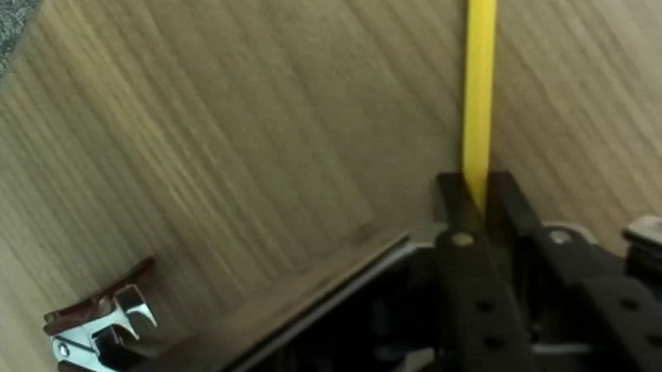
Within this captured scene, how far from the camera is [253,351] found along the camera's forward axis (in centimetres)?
9.6

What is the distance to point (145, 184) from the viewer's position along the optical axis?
0.21 meters

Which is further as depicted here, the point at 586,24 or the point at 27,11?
the point at 27,11

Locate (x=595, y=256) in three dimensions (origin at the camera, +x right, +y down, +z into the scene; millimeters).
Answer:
(54, 14, 120)

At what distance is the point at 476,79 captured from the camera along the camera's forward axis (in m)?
0.16

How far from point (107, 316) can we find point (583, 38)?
18.0 centimetres

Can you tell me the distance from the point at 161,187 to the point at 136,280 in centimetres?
3.6

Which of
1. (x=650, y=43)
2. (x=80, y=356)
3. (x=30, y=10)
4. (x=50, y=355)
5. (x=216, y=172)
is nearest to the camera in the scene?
(x=650, y=43)

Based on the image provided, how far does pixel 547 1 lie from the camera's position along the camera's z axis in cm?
15.1

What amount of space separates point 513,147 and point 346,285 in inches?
3.08

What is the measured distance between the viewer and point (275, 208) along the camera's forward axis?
7.76 inches

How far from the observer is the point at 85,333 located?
22.3 centimetres

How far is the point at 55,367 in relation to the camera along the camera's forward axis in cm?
25.0

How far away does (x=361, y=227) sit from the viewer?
0.574 feet

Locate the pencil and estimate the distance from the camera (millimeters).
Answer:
(480, 38), 155 millimeters

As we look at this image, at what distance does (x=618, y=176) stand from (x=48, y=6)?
18.6cm

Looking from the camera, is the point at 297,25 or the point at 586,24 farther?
the point at 297,25

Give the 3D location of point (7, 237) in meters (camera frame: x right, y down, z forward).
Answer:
(-0.121, 0.019, 0.238)
